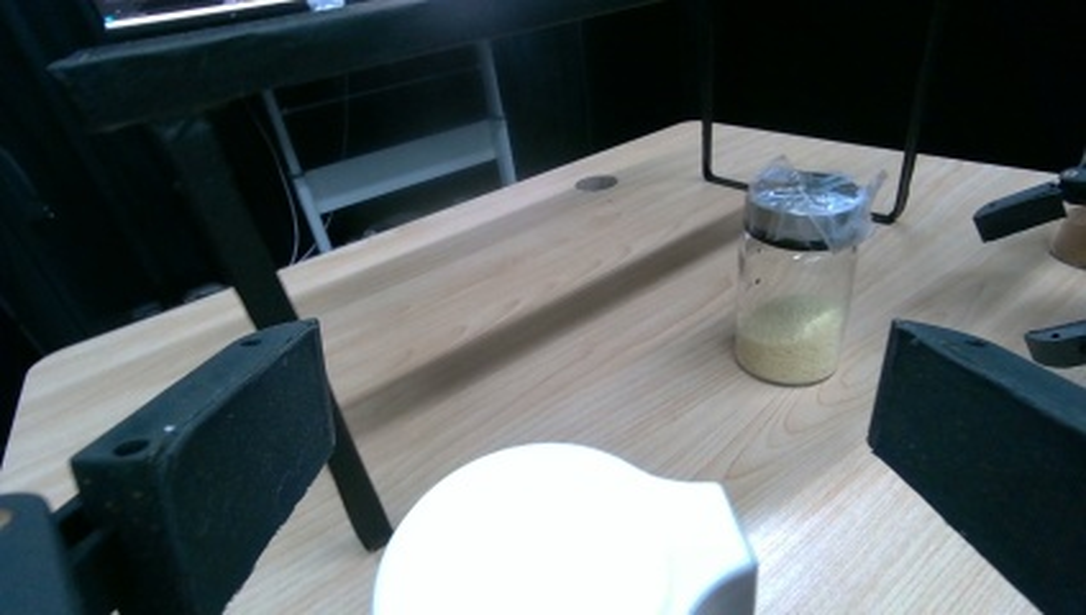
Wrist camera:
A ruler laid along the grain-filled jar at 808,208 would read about 11.4 centimeters.
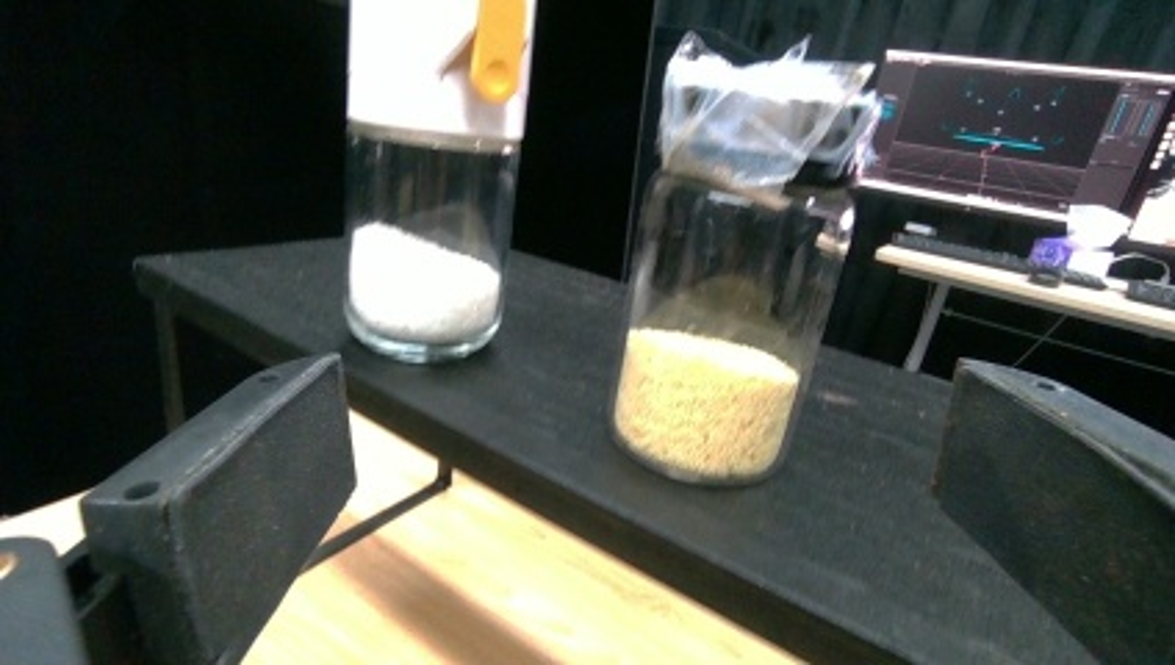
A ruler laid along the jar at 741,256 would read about 8.0 centimeters.
